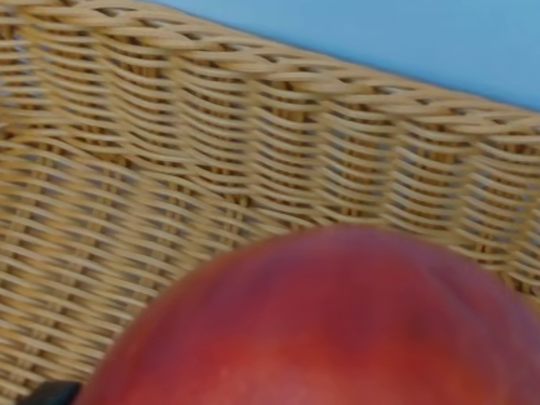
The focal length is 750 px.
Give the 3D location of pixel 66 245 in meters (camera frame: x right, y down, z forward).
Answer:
(-0.071, 0.015, 0.272)

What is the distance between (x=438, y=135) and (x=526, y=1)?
0.044 meters

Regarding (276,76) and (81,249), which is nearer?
(276,76)

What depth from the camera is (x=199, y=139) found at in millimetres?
260

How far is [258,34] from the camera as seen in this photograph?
0.799 feet

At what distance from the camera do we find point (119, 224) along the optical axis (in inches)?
10.90

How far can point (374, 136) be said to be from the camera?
0.234m

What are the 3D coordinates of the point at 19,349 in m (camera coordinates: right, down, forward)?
(-0.084, 0.049, 0.259)

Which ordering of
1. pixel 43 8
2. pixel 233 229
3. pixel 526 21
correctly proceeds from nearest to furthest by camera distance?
pixel 526 21
pixel 43 8
pixel 233 229

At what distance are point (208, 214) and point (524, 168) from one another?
112mm

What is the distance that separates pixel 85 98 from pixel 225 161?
0.169ft

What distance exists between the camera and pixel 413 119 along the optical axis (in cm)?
22.3

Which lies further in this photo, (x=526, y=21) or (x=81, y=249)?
(x=81, y=249)

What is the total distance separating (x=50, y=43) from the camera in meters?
0.248

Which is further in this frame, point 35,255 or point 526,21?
point 35,255

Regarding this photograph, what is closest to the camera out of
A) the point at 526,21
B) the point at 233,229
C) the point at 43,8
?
the point at 526,21

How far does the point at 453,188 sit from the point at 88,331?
0.432 ft

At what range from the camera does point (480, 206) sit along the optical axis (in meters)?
0.243

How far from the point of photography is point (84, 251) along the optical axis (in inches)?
10.67

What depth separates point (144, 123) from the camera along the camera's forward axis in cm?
26.2

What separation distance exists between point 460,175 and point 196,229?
9.6cm

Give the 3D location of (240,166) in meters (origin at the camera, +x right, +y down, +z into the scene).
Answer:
(-0.010, -0.013, 0.266)
